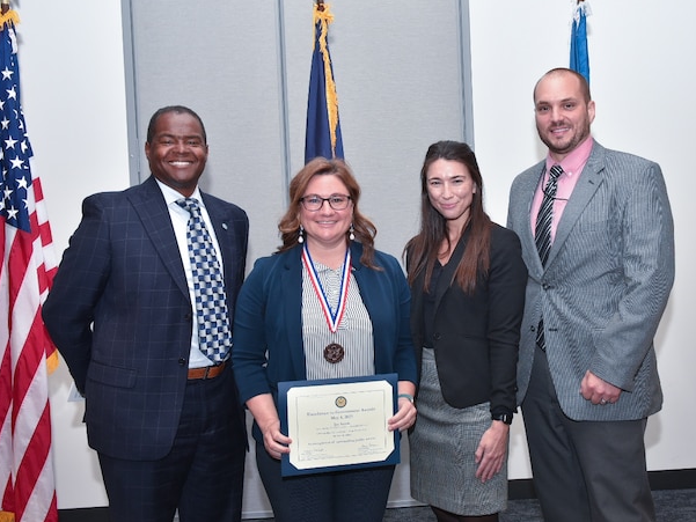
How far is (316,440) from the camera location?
75.0 inches

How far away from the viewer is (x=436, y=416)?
2.15m

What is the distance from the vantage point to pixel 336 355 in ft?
6.44

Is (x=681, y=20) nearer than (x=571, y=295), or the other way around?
(x=571, y=295)

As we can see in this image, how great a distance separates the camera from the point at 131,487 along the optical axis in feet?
6.99

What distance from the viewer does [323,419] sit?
1897 millimetres

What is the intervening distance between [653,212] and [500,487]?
39.2 inches

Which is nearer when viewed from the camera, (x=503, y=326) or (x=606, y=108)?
(x=503, y=326)

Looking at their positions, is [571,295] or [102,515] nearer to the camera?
[571,295]

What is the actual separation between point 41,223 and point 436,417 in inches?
84.5

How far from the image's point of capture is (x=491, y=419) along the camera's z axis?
82.7 inches

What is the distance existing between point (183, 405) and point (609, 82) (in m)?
3.03

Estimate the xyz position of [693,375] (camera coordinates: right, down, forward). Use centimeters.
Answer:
(203, 67, 391)

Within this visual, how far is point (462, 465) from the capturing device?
2.10 m

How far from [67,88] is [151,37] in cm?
53

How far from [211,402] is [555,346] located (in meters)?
1.14

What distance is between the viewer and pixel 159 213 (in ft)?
7.10

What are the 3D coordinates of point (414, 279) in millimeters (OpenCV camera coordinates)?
(220, 62, 2233)

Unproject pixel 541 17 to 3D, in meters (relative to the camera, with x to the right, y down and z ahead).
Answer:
(1.10, -1.39, 3.80)

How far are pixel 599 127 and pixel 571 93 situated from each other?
5.92ft

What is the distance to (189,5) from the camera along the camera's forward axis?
362 cm
